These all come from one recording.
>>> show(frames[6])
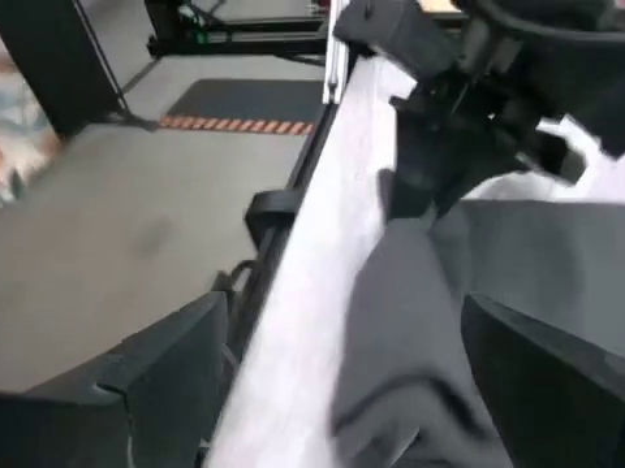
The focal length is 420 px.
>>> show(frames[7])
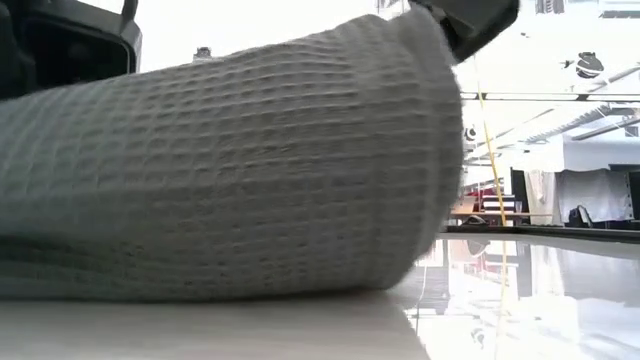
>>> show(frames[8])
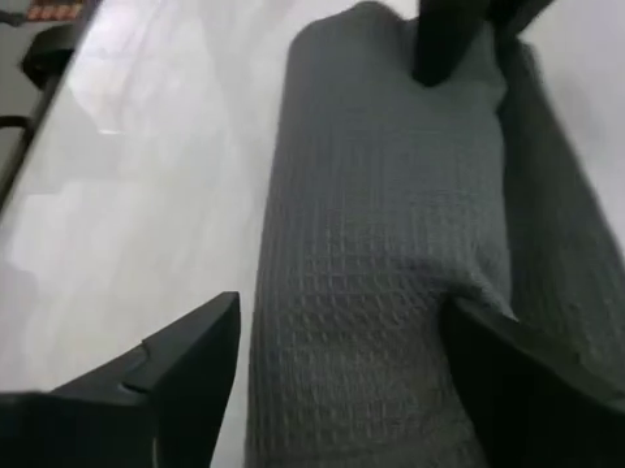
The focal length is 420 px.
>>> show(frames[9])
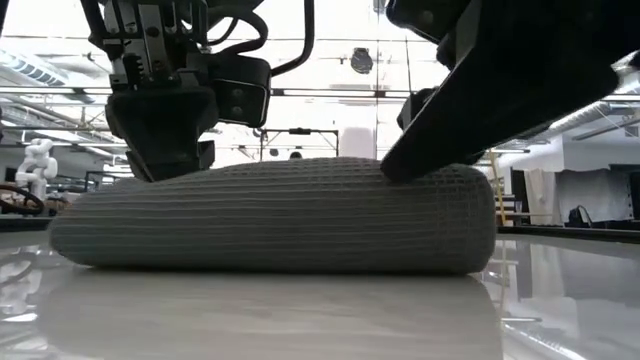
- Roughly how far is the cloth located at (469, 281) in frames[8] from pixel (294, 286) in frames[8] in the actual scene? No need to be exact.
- 43 mm.
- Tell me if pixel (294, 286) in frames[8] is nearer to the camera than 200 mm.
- Yes.
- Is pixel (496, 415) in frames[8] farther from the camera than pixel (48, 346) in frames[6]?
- No.
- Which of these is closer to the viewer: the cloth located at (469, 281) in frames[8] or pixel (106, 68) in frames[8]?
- The cloth located at (469, 281) in frames[8].
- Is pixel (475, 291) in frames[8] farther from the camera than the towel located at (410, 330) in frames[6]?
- No.
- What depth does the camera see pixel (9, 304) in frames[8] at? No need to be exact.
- 159 mm.
